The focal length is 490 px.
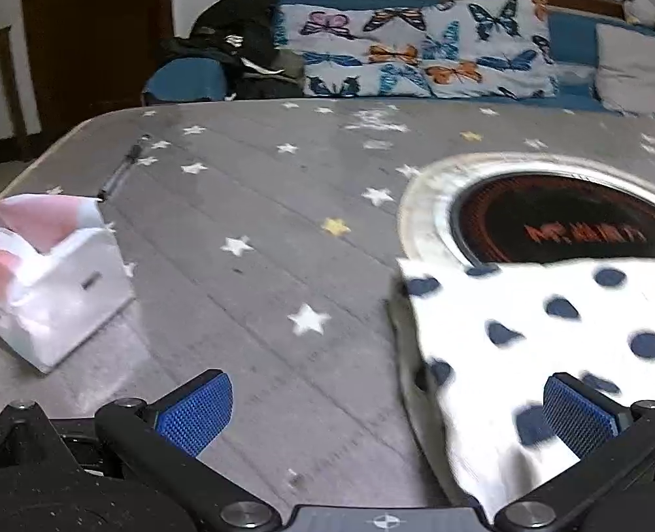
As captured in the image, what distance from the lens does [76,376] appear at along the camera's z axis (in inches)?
9.93

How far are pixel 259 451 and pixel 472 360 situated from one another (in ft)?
0.350

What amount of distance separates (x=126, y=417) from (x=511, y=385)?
0.499 ft

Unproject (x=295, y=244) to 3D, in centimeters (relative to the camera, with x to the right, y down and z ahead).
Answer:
(-2.4, -1.5, 35.2)

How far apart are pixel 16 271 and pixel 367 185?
297mm

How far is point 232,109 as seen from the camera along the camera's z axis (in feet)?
2.051

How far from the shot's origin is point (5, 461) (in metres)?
0.073

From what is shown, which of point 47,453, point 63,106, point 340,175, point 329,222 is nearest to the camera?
point 47,453

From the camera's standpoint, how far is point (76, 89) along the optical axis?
7.346 ft

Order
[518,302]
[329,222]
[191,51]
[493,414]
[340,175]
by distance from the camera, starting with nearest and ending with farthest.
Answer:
[493,414]
[518,302]
[329,222]
[340,175]
[191,51]

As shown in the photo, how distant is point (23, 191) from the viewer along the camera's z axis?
451 millimetres

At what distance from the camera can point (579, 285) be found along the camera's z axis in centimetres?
25.8

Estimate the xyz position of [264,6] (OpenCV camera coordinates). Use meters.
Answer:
(-0.283, -1.046, 1.769)

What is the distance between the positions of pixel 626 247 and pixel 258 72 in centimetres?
143.3

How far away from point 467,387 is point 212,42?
1.664 m

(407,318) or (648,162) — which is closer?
(407,318)

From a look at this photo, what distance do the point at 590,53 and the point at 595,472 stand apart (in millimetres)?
2367

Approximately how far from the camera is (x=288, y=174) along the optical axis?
44.9cm

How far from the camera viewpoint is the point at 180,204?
0.410 m

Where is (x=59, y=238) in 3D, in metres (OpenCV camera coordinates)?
(-0.167, -0.016, 0.269)

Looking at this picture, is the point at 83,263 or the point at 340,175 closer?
the point at 83,263

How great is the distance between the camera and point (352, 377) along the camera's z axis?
0.250 metres
